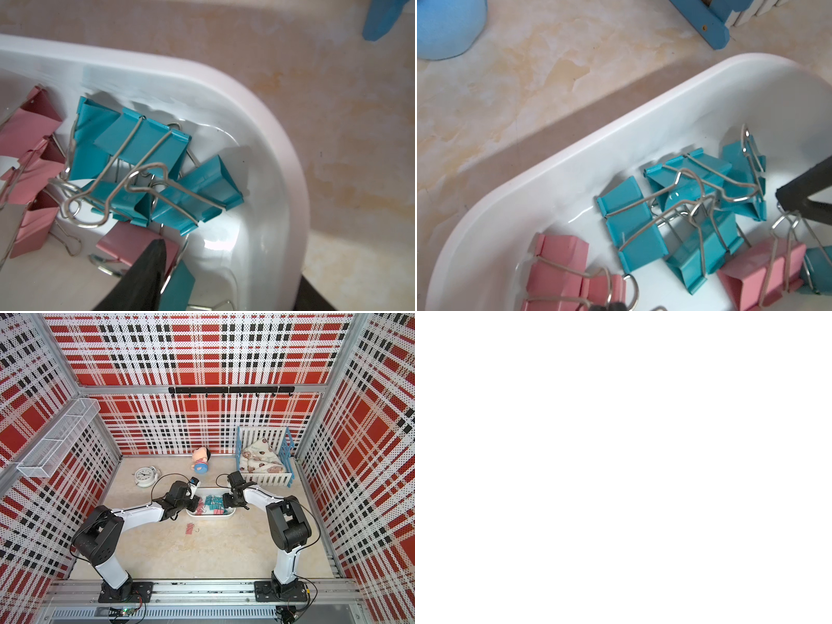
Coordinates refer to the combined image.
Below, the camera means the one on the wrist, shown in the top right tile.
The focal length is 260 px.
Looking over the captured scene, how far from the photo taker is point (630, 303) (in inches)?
6.21

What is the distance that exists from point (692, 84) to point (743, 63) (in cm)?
4.2

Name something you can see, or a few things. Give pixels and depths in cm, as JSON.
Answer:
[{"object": "pink clip", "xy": [551, 292], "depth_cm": 13.9}, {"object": "box", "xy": [472, 233], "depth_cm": 10.6}, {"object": "teal clips", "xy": [670, 225], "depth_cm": 18.1}]

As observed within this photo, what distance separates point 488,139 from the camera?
0.190 meters

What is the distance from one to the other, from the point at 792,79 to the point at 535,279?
0.205 m

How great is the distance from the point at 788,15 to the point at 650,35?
0.533ft

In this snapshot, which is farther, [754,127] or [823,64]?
[823,64]

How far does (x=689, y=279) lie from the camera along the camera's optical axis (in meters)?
0.160

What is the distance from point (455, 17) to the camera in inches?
6.95

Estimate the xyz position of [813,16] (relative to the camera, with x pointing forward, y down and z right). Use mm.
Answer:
(311, -142, 205)

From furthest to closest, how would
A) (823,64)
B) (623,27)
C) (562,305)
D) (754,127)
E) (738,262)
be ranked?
(823,64) > (623,27) > (754,127) > (738,262) > (562,305)

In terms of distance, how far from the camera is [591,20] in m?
0.258

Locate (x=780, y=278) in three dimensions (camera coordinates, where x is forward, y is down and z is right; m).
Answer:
(0.165, 0.073, 0.098)

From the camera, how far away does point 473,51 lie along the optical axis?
221 millimetres

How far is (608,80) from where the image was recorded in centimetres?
23.1

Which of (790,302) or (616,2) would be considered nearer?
(790,302)

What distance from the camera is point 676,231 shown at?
0.182 metres

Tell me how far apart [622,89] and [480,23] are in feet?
0.403
